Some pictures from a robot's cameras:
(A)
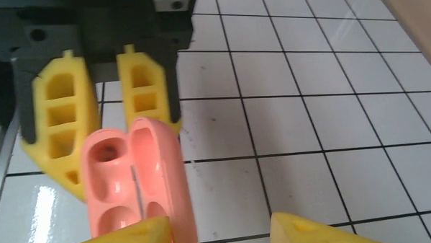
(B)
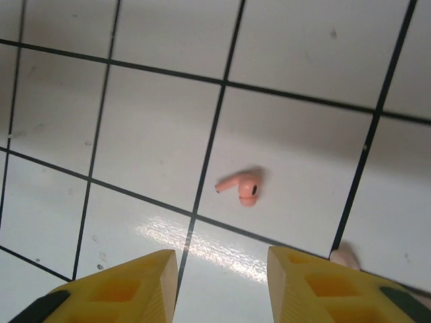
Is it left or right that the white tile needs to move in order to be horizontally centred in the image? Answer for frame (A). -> Left
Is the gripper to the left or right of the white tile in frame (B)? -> Left
